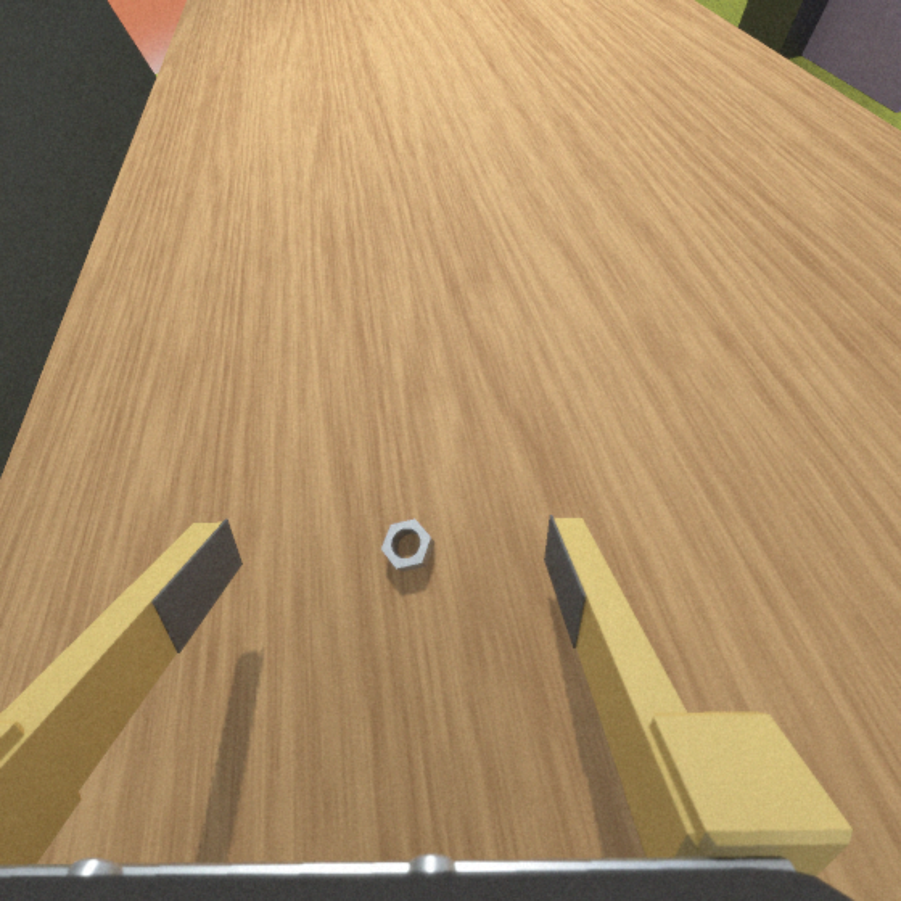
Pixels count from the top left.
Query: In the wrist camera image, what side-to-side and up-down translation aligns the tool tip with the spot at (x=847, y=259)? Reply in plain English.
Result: 19.8 centimeters right and 8.2 centimeters up in the gripper's frame.
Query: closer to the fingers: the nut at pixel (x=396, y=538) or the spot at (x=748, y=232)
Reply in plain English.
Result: It would be the nut at pixel (x=396, y=538).
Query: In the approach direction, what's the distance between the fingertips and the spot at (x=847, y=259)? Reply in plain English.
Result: 9.4 centimeters from the fingertips.
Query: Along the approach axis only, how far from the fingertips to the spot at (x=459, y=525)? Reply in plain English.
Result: I'd say 2.2 centimeters.
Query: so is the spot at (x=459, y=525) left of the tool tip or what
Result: No
